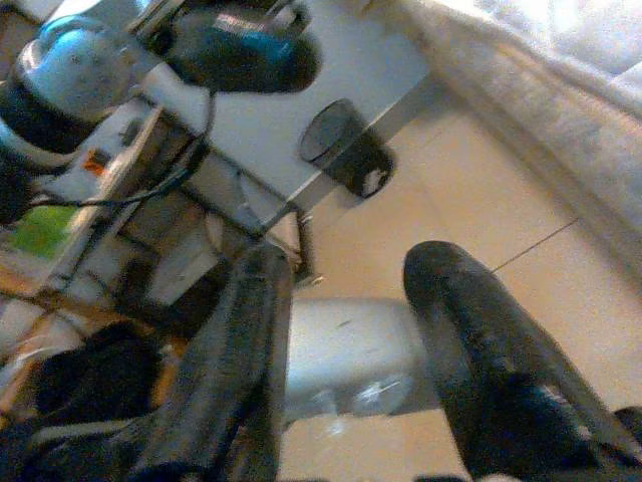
Next, the distance between the surface at [531, 108] and the surface at [486, 302]. Tell me briefly. -> Somewhere around 44.5cm.
Find the distance between the surface at [80, 118] and the surface at [597, 41]. Tell me briefly. -> Roughly 35.1cm.
What distance is the surface at [486, 302] from the camera at? Answer in a sentence. -> Its depth is about 7.2cm.
camera distance: the surface at [597, 41] less than the surface at [540, 46]? Yes or no? -> Yes
Roughly how far is the surface at [86, 48] from the surface at [520, 218] in the actual scene? Tell me briefly. -> Roughly 87.9cm.
